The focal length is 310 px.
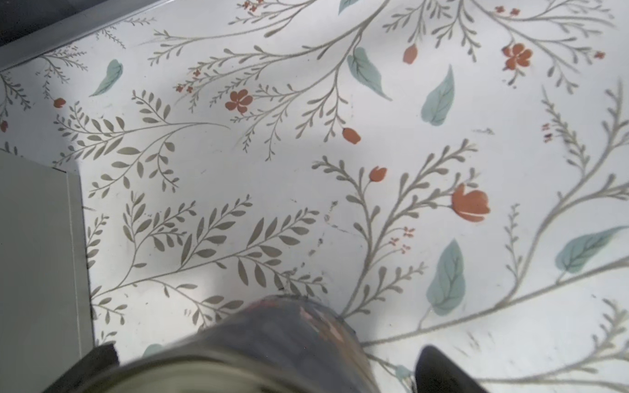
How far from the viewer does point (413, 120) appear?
16.6 centimetres

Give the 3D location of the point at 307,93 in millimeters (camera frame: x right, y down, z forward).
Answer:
(-5, -54, 171)

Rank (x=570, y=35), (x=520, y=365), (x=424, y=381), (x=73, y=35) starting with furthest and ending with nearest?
1. (x=73, y=35)
2. (x=570, y=35)
3. (x=520, y=365)
4. (x=424, y=381)

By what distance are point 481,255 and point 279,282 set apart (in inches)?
3.65

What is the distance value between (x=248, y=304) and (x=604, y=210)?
162mm

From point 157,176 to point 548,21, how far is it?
0.715 ft

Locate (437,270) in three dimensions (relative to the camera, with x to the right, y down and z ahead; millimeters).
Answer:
(54, 31, 152)

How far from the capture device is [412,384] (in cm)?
14.3

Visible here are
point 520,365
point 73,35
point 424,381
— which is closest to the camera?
point 424,381

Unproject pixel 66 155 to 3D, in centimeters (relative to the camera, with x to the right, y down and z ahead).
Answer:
(-15.6, -2.4, 17.1)

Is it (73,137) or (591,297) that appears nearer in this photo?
(591,297)

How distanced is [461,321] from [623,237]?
0.241 feet

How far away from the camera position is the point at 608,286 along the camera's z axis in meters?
0.148

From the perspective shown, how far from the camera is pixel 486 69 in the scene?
16.9cm

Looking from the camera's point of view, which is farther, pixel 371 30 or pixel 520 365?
pixel 371 30

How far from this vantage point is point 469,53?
171 mm

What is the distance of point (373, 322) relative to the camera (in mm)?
148

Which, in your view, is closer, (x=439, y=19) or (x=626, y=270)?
(x=626, y=270)

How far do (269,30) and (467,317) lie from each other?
173mm

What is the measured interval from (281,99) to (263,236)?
7.2 centimetres

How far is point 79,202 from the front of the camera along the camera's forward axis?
0.163m

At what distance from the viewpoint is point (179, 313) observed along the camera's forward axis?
0.152 metres

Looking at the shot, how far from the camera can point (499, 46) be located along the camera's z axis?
6.73 inches
